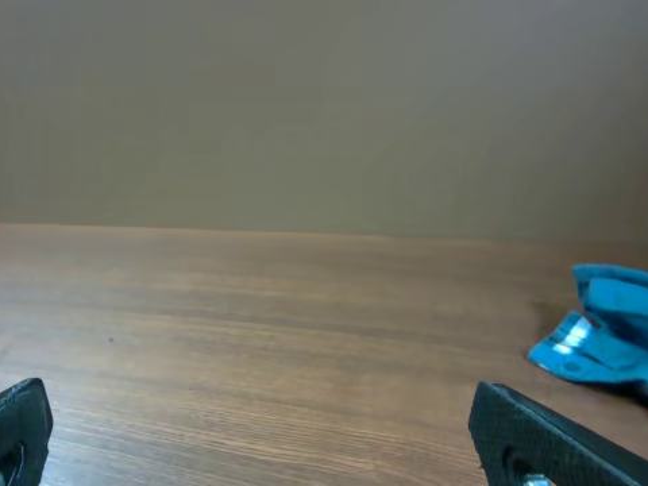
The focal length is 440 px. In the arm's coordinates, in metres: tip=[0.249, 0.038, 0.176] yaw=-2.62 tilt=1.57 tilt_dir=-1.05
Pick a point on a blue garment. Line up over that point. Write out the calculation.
Blue garment: pixel (643, 351)
Spot straight below the gripper: below the image
Gap right in the image ~ 0.284 m
Gap up in the image ~ 0.208 m
Image right, in the arm's axes = (cos(yaw), sin(yaw)) = (cos(-2.62), sin(-2.62)) = (-0.867, -0.498)
Image up, in the arm's axes = (-sin(yaw), cos(yaw)) = (0.498, -0.867)
Move = gap right * image right + gap up * image up = 0.284 * (-0.867, -0.498) + 0.208 * (0.498, -0.867) = (-0.143, -0.322) m
Target = tip + move = (0.249, 0.038) + (-0.143, -0.322) = (0.106, -0.284) m
Length of the move = sqrt((-0.143)**2 + (-0.322)**2) = 0.352 m
Lined up before moving (within 0.02 m)? 0.352 >= 0.02, so no
